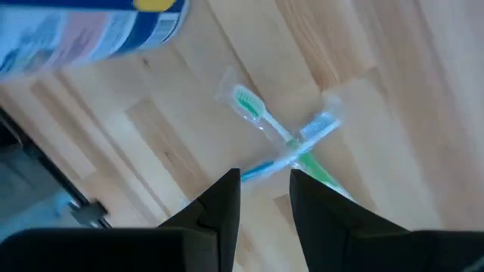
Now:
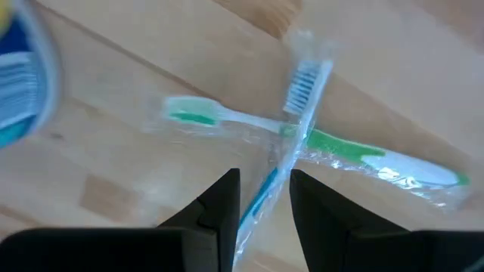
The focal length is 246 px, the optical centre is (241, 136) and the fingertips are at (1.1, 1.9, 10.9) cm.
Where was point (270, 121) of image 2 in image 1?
[287, 133]
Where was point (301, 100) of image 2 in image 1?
[312, 132]
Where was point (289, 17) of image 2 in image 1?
[333, 83]
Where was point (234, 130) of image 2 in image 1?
[265, 127]
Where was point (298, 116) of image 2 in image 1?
[305, 140]
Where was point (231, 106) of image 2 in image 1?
[270, 112]
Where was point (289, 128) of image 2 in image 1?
[295, 142]
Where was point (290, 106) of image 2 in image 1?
[304, 131]
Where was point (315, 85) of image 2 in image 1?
[325, 129]
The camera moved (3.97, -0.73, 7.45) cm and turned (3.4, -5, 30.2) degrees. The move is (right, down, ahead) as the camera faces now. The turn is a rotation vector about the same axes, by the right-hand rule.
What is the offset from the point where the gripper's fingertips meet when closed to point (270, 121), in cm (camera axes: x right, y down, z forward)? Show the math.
In image 1: (287, 133)
Lens distortion: small
With the camera's turn undone = (287, 133) rotated by (-3.4, 5, -30.2) degrees = (304, 118)
Shift in x = 304 - 270 = 34 px
Pixels from centre = 304 - 241 = 63 px
Depth = (focal length · move right - pixels from centre · move ahead) / shift = (246 · 3.97 - 63 · 7.45) / 34 = (976.62 - 469.35) / 34 = 507.27 / 34 = 14.9 cm
Right of the camera = (x - centre x) · depth / focal length = (270 - 241) · 14.9 / 246 = 1.8 cm
Down from the camera = (y - centre y) · depth / focal length = (121 - 136) · 14.9 / 246 = -0.9 cm
Offset = (right, down, depth) - fingertips = (1.8, -0.9, 14.9) - (1.1, 1.9, 10.9) = (0.7, -2.8, 4.0) cm
Between the fingers? no
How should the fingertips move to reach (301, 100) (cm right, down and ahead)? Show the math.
In image 1: (312, 132)
Lens distortion: small
With the camera's turn undone = (312, 132) rotated by (-3.4, 5, -30.2) degrees = (326, 104)
Shift in x = 326 - 301 = 25 px
Pixels from centre = 326 - 241 = 85 px
Depth = (focal length · move right - pixels from centre · move ahead) / shift = (246 · 3.97 - 85 · 7.45) / 25 = (976.62 - 633.25) / 25 = 343.37 / 25 = 13.7 cm
Right of the camera = (x - centre x) · depth / focal length = (301 - 241) · 13.7 / 246 = 3.3 cm
Down from the camera = (y - centre y) · depth / focal length = (100 - 136) · 13.7 / 246 = -2.0 cm
Offset = (right, down, depth) - fingertips = (3.3, -2.0, 13.7) - (1.1, 1.9, 10.9) = (2.2, -3.9, 2.8) cm
Between the fingers? no
